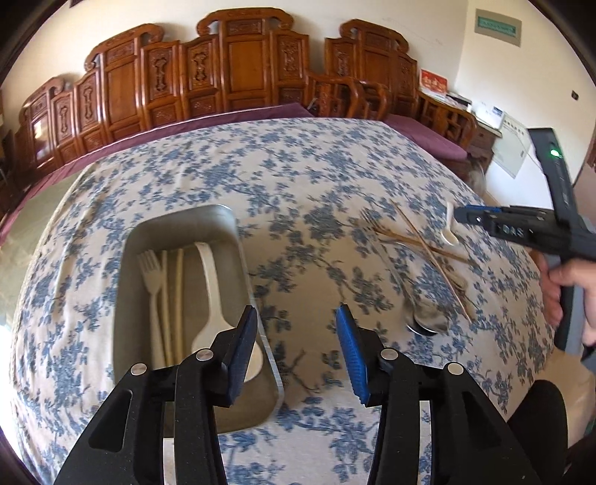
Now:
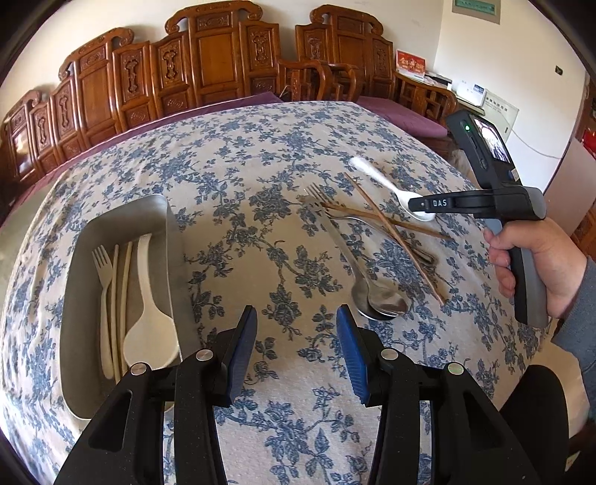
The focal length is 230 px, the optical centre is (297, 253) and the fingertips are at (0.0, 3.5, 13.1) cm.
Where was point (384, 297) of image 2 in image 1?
[431, 317]
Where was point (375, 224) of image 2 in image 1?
[416, 249]
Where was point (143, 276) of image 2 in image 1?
[211, 286]
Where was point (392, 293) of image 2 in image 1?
[437, 313]
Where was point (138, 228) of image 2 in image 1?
[193, 235]
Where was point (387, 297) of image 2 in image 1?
[434, 317]
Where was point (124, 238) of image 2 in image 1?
[172, 245]
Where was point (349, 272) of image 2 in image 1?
[398, 292]
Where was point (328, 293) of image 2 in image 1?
[382, 311]
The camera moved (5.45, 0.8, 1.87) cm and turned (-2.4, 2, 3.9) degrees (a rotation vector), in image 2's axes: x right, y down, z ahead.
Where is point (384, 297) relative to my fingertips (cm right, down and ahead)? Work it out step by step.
Match in image 1: (431, 317)
Lens distortion: too large to triangulate
Estimated depth ~ 19.3 cm
Right of the camera ~ 7.8 cm
Down from the camera ~ 3.9 cm
From the fingertips = (right, down, depth) - fingertips = (7.8, 3.9, 19.3) - (0.0, 3.5, 13.1) = (7.8, 0.4, 6.2) cm
Would the fingertips close on that exact spot? no
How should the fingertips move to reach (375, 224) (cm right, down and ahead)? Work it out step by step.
Match in image 1: (416, 249)
Lens distortion: too large to triangulate
Estimated depth ~ 25.5 cm
Right of the camera ~ 9.1 cm
Down from the camera ~ -3.5 cm
From the fingertips = (right, down, depth) - fingertips = (9.1, -3.5, 25.5) - (0.0, 3.5, 13.1) = (9.1, -7.0, 12.4) cm
Would the fingertips close on that exact spot? no
